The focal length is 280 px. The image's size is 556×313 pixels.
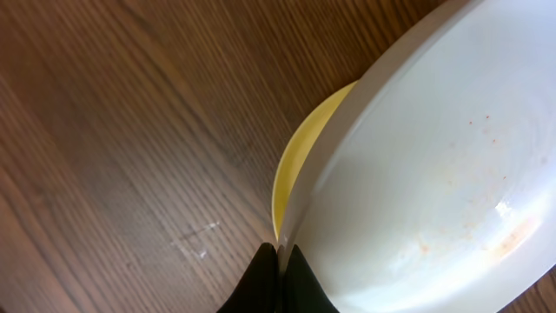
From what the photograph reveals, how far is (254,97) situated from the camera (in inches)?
8.00

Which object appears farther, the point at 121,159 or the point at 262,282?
the point at 121,159

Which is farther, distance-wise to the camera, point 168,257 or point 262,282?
point 168,257

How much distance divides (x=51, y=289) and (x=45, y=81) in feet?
0.592

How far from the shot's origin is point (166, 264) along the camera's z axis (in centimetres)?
23.4

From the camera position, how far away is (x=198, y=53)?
0.657 ft

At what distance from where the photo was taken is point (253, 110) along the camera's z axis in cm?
20.5

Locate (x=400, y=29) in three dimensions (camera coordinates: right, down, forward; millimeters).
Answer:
(81, -86, 188)

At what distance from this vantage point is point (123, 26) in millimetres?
201

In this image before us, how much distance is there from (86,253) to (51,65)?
0.503ft

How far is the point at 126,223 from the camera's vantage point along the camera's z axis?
0.752 ft

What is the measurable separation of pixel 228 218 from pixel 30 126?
17.2 centimetres

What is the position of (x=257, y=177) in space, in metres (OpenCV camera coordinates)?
(-0.016, 0.015, 0.214)

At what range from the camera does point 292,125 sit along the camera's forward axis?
20.5 cm

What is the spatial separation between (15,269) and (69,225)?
0.234ft

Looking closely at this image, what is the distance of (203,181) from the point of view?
0.714ft

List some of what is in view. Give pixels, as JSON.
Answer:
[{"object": "plate", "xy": [434, 191]}]
